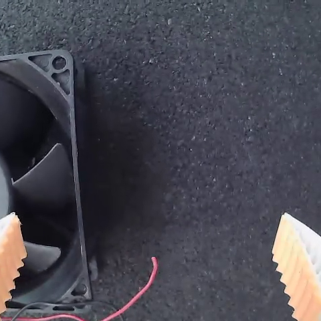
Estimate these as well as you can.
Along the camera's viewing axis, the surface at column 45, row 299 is 12.2 cm out.
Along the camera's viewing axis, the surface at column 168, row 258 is 15.5 cm out.
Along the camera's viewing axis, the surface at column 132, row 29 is 14.5 cm out.
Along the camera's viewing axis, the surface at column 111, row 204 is 15.1 cm out.
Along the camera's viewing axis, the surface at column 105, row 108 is 14.7 cm out.
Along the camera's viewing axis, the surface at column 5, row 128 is 12.1 cm out.
